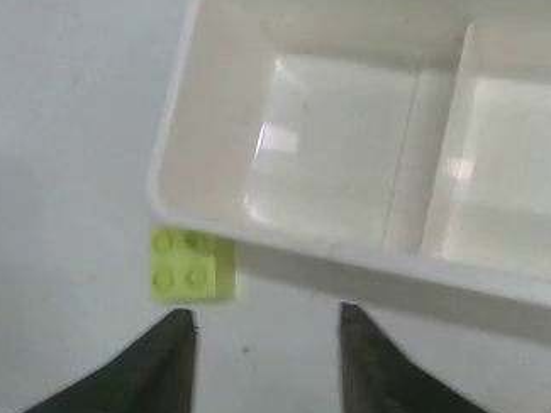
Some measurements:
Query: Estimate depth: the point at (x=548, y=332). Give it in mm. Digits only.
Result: 239
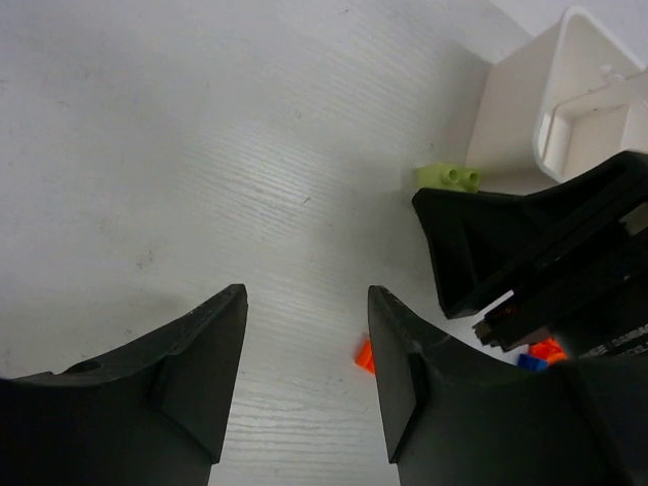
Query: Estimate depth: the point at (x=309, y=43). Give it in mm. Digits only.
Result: 216
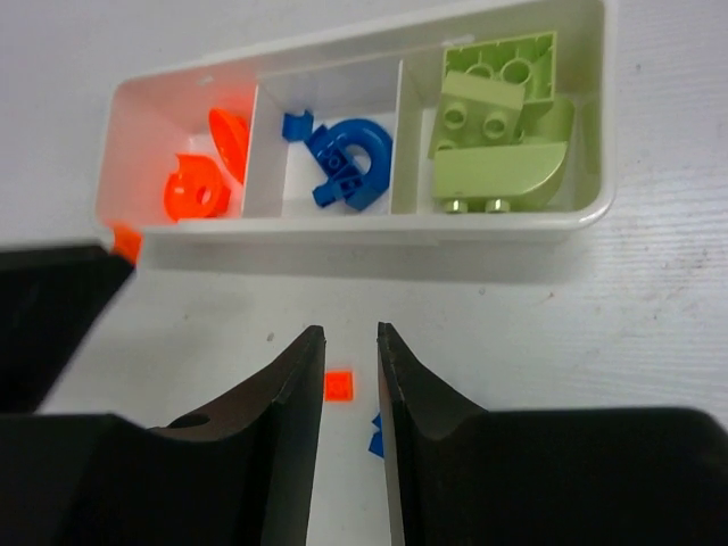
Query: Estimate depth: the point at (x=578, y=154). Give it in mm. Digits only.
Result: 212
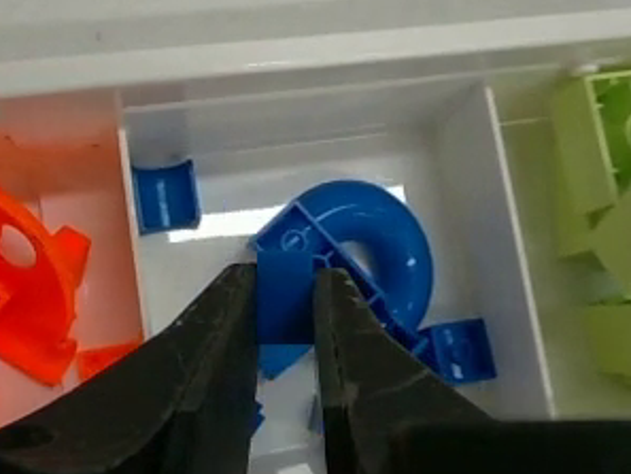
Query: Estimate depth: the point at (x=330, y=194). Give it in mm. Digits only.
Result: 207
